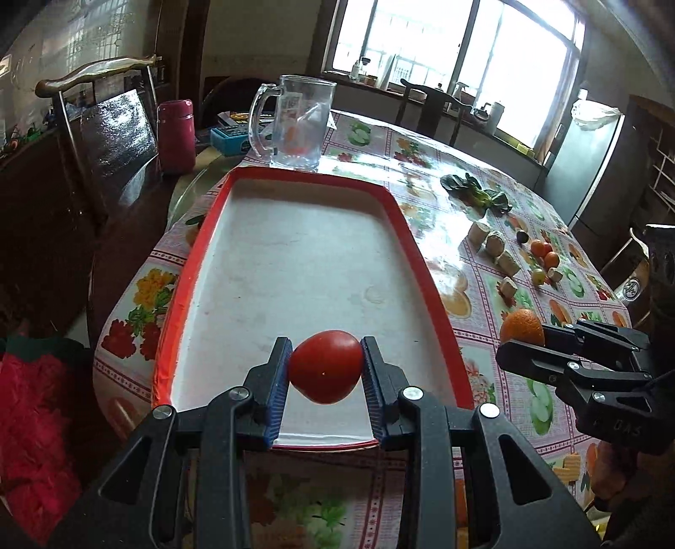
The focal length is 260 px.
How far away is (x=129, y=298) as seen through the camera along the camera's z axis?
7.23 inches

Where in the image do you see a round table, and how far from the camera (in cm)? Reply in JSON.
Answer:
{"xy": [443, 219], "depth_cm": 37.3}

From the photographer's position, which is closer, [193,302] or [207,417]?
[207,417]

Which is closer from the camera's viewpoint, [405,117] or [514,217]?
[514,217]

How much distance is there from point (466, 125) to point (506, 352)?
69.39 inches

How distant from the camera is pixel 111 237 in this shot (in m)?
0.262

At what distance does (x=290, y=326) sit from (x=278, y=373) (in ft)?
0.341

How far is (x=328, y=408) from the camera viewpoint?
15.8 centimetres

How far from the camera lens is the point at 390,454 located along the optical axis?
142mm

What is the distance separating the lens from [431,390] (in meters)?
0.177

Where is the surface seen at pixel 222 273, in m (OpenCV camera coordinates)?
(-0.090, -0.003, 0.219)

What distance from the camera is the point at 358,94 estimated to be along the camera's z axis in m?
1.334

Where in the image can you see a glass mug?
(297, 122)

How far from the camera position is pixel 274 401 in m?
0.080

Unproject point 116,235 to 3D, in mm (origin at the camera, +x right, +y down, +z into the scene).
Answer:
(-280, -56, 265)

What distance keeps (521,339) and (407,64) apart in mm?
1965

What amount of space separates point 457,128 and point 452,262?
4.815ft

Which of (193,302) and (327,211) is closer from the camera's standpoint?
(193,302)

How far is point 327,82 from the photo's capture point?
0.288 m

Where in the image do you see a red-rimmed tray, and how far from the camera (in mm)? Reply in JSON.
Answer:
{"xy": [202, 237], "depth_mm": 210}

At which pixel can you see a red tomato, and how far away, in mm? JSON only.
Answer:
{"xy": [326, 367], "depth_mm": 101}
